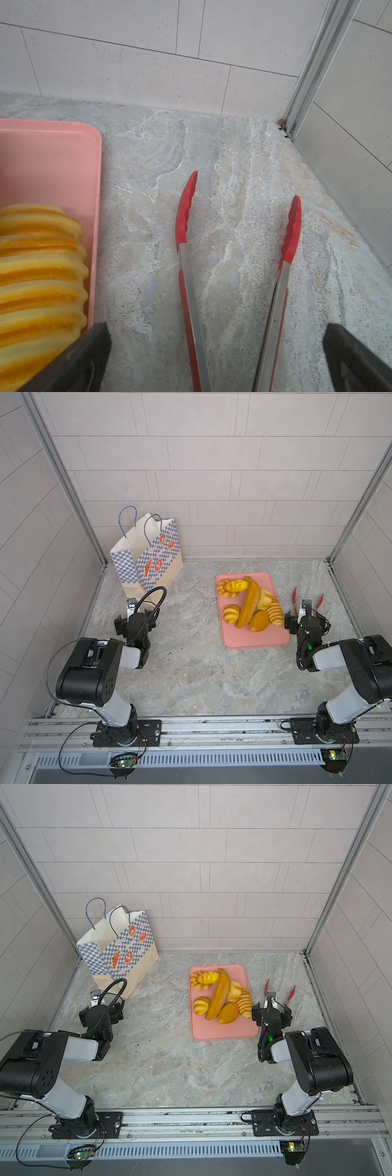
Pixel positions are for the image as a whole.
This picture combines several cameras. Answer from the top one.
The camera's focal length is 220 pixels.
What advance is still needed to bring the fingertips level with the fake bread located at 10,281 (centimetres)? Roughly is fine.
The fake bread located at 10,281: 3 cm.
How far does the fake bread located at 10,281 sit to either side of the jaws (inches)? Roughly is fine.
4 in left, more or less.
